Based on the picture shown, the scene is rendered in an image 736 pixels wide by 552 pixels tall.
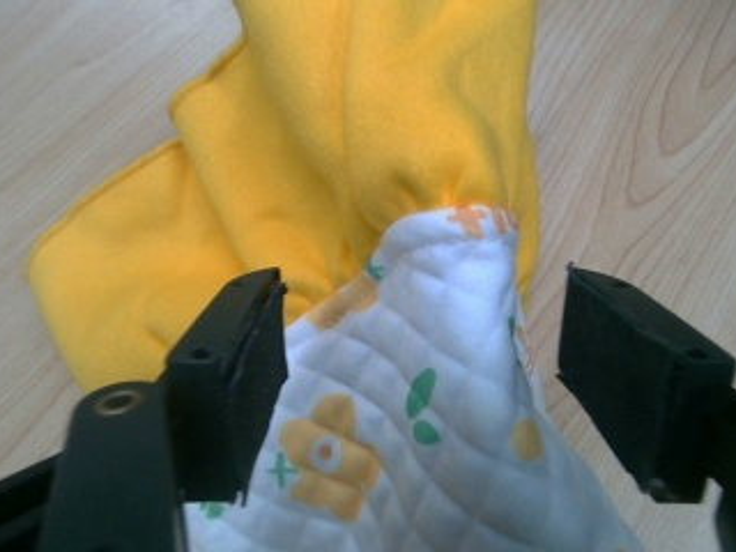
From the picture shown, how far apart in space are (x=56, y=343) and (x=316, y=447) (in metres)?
0.103

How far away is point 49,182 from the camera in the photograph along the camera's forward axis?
0.194 m

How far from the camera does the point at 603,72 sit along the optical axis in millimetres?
206

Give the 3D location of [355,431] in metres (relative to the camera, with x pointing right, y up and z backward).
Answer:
(-0.003, -0.036, -0.115)

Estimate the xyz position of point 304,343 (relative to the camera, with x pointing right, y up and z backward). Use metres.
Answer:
(-0.014, -0.015, -0.109)

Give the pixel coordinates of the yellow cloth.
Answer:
[343,150]

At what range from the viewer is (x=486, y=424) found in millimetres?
93

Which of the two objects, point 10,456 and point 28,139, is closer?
point 10,456

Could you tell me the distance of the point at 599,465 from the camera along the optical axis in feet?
0.499

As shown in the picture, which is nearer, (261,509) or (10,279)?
(261,509)

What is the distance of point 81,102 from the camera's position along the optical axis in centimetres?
20.7

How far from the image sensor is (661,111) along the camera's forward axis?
0.199 metres

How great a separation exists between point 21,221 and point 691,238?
0.815 feet

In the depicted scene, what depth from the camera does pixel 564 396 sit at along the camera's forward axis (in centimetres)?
16.1

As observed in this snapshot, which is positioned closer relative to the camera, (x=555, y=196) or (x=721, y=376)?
(x=721, y=376)

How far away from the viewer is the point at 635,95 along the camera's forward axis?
202 mm

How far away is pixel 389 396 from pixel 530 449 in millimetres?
31

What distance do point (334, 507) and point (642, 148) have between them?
0.172 m
